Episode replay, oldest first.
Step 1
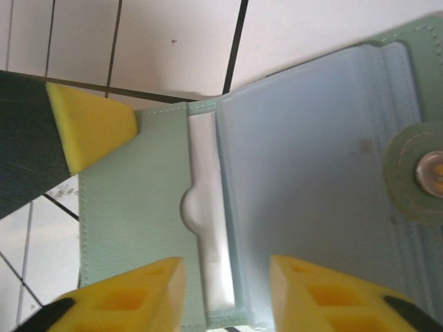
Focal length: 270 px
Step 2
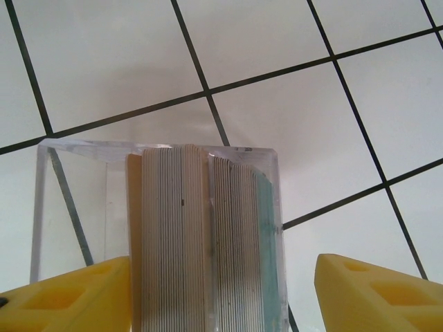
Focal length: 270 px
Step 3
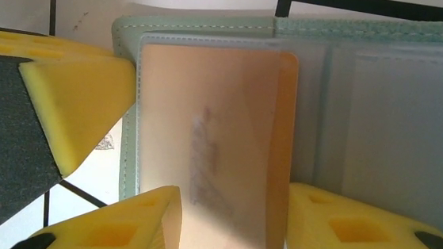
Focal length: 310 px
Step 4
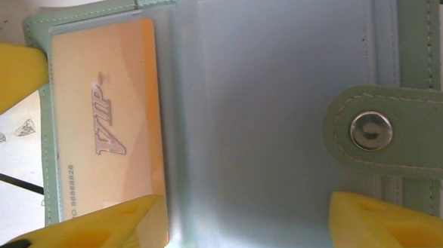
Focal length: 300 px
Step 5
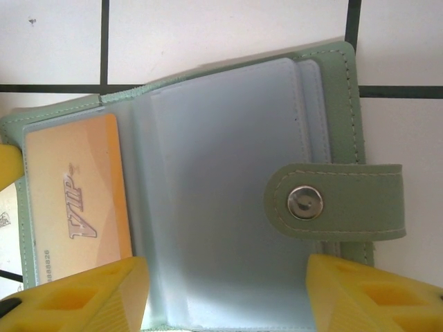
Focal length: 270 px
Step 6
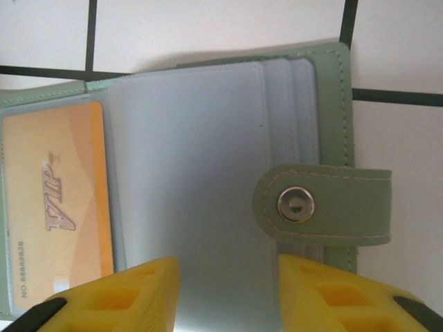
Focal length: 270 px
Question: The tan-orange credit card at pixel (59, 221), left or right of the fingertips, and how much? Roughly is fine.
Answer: 3 inches left, approximately.

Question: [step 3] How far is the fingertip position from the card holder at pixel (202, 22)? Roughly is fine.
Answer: I'd put it at 2 inches.

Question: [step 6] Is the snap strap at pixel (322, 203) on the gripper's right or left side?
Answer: Going by the photo, right.

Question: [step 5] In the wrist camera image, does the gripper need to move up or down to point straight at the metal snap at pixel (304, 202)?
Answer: Up.

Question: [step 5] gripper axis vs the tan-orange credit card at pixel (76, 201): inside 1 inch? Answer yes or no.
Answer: No

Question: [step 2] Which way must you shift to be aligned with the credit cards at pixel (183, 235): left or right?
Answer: Going by the photo, left.

